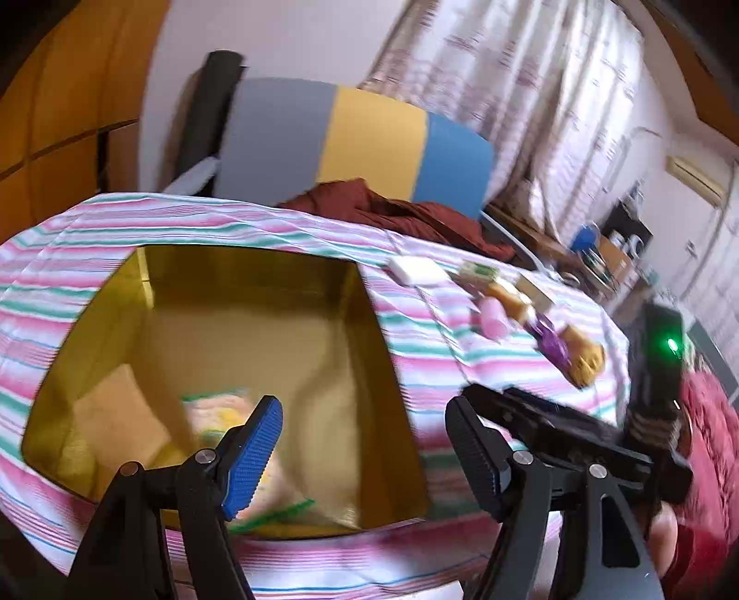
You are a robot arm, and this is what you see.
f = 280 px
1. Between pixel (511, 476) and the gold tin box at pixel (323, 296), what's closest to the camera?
pixel (511, 476)
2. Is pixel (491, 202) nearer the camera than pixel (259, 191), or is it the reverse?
pixel (259, 191)
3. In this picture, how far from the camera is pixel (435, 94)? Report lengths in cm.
95.7
